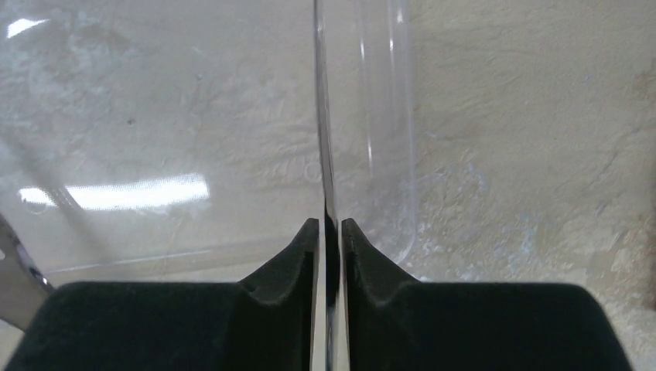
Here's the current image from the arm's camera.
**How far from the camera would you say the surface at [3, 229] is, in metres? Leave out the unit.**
0.169

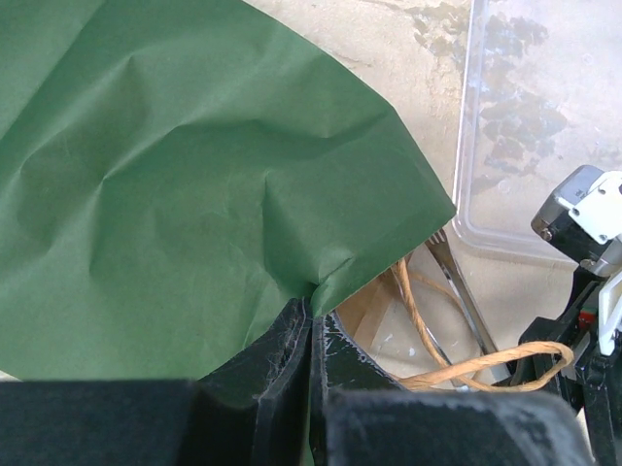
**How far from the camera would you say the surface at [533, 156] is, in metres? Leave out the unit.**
0.353

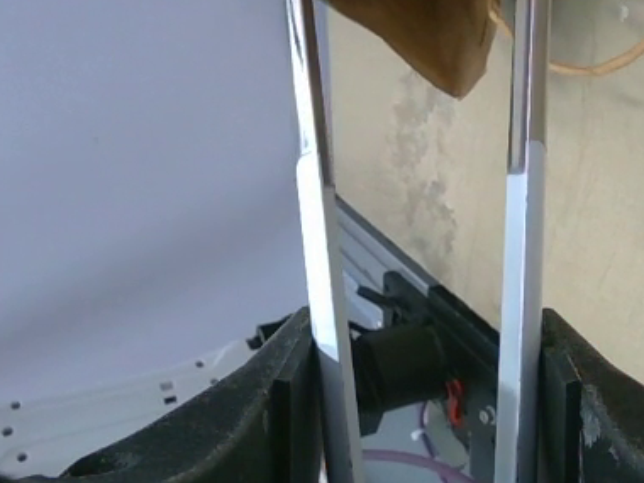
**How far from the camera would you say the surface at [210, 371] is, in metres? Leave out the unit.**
0.508

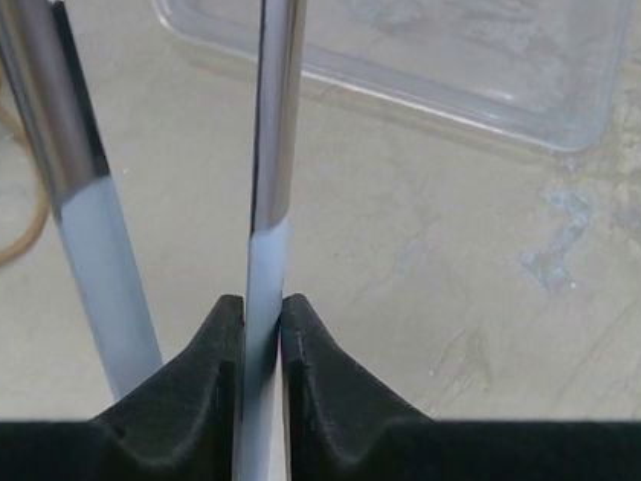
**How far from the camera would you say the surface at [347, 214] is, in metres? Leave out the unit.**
0.346

